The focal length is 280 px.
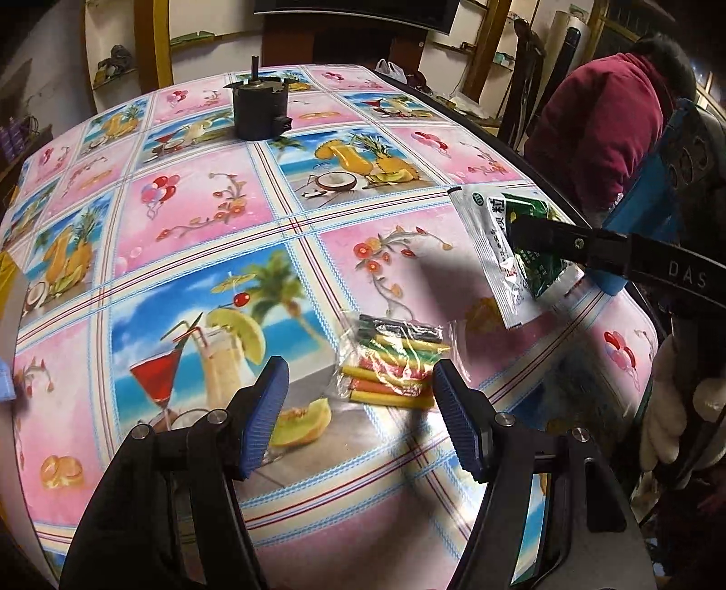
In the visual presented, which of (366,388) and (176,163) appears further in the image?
(176,163)

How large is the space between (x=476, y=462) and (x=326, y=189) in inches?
7.80

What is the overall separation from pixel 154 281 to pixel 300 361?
0.11 metres

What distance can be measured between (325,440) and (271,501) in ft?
0.12

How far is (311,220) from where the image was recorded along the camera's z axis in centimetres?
18.0

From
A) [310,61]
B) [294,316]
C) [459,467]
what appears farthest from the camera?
[310,61]

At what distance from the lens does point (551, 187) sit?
0.28 m

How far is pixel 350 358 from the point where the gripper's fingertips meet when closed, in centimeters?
0.7

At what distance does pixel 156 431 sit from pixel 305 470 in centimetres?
7.4

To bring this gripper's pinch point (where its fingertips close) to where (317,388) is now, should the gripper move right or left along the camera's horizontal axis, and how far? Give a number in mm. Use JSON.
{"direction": "left", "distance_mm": 19}

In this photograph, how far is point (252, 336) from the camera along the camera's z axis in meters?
0.13

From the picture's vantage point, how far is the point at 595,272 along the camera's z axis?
205 mm

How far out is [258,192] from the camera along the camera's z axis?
0.19 metres

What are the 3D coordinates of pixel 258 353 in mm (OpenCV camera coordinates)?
(-48, 27, 127)

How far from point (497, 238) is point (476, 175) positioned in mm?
168

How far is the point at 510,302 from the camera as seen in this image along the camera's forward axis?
126 millimetres

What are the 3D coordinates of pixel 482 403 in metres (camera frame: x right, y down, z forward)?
(0.041, 0.036, 0.083)

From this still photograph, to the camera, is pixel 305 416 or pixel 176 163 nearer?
pixel 305 416

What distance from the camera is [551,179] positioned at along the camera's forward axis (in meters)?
0.53

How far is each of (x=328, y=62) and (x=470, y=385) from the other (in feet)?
5.80

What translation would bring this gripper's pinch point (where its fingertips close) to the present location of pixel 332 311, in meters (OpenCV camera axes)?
(-0.014, -0.027, 0.015)

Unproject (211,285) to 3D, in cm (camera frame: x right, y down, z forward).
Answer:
(-8.4, -0.6, 14.3)

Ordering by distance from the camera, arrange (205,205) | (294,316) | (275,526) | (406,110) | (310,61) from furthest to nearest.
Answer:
(310,61) > (406,110) > (205,205) > (294,316) > (275,526)

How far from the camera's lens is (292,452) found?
0.10m

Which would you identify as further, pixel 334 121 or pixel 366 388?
pixel 334 121

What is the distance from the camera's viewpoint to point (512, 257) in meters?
0.13

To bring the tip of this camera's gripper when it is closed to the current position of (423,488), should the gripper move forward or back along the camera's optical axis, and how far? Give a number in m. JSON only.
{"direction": "back", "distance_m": 0.030}
